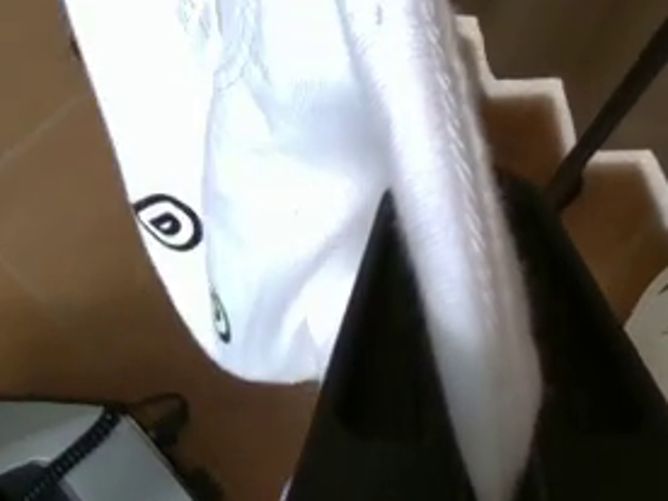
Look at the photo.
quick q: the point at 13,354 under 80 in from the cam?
Yes.
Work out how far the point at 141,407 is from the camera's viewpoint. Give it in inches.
36.3 in.
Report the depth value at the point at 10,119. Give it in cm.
128.3 cm.
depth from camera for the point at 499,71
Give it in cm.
127.9 cm.
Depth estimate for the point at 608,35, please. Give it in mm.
1081 mm.
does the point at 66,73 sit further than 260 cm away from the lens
No.
